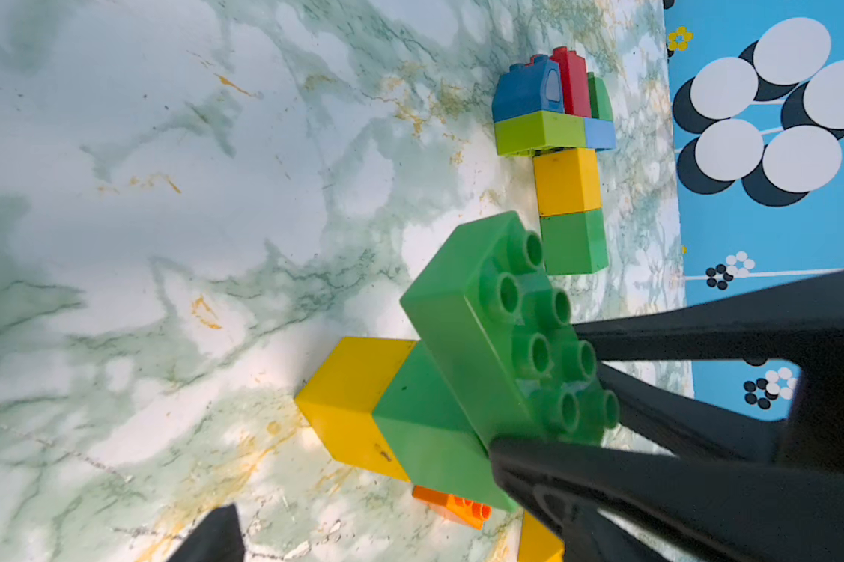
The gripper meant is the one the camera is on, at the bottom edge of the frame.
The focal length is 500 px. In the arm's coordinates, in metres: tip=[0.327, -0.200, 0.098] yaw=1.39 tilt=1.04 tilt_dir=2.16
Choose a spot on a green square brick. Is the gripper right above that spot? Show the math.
Green square brick: at (576, 242)
Spot straight below the gripper: (172, 465)
Gap right in the picture ≈ 0.246 m
Gap up in the picture ≈ 0.092 m
Picture right, in the arm's axes = (cos(yaw), sin(yaw)) = (cos(1.39), sin(1.39)) = (0.180, 0.984)
Picture up, in the arm's axes = (-sin(yaw), cos(yaw)) = (-0.984, 0.180)
Move = gap right × picture right + gap up × picture up = 0.246 × (0.180, 0.984) + 0.092 × (-0.984, 0.180) = (-0.046, 0.259) m
New position = tip + move = (0.327, -0.200) + (-0.046, 0.259) = (0.281, 0.059) m
Length of the move = √((-0.046)² + 0.259²) = 0.263 m
Lined up (within 0.02 m)? 0.263 ≥ 0.02, so no
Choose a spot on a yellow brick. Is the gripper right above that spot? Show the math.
Yellow brick: at (341, 395)
Spot straight below the gripper: (172, 465)
Gap right in the picture ≈ 0.045 m
Gap up in the picture ≈ 0.016 m
Picture right, in the arm's axes = (cos(yaw), sin(yaw)) = (cos(1.39), sin(1.39)) = (0.180, 0.984)
Picture up, in the arm's axes = (-sin(yaw), cos(yaw)) = (-0.984, 0.180)
Move = gap right × picture right + gap up × picture up = 0.045 × (0.180, 0.984) + 0.016 × (-0.984, 0.180) = (-0.008, 0.047) m
New position = tip + move = (0.327, -0.200) + (-0.008, 0.047) = (0.319, -0.153) m
Length of the move = √((-0.008)² + 0.047²) = 0.048 m
Lined up (within 0.02 m)? 0.048 ≥ 0.02, so no
